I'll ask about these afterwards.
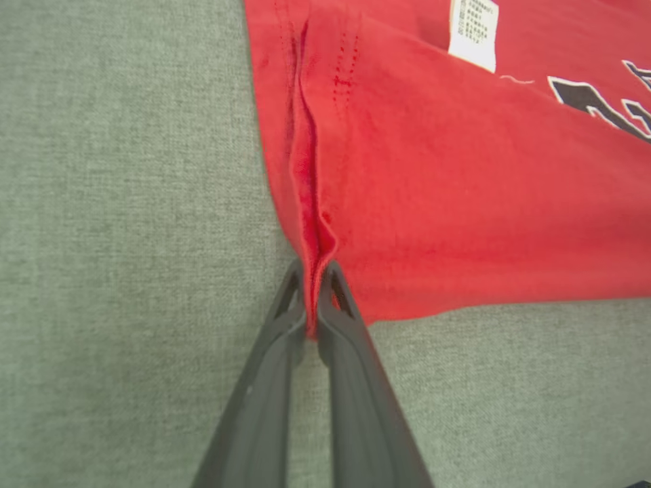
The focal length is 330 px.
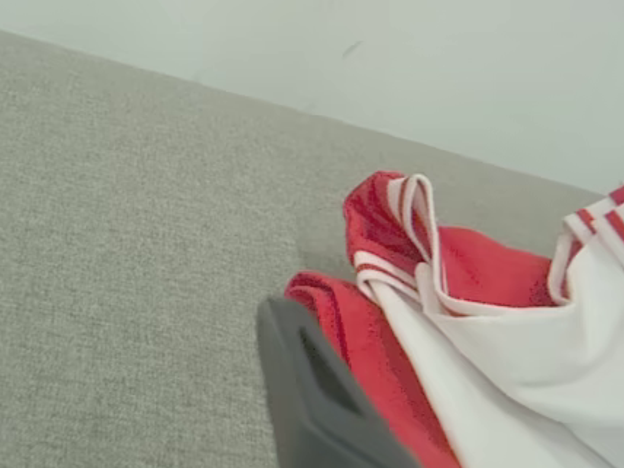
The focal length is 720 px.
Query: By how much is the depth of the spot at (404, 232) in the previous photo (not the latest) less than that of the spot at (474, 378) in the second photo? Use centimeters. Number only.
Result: 11.8
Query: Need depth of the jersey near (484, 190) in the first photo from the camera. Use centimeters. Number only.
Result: 12.6
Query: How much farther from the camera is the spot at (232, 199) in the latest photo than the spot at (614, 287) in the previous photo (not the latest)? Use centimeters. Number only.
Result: 16.4
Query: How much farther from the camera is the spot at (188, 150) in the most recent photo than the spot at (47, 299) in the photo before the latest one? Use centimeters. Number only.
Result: 24.9
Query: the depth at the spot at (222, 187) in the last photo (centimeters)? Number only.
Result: 31.1
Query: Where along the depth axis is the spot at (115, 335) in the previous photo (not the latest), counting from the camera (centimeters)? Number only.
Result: 8.3
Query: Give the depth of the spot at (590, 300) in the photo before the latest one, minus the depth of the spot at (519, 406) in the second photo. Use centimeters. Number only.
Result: -9.5
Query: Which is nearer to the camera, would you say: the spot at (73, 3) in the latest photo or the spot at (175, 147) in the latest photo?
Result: spot at (175, 147) in the latest photo
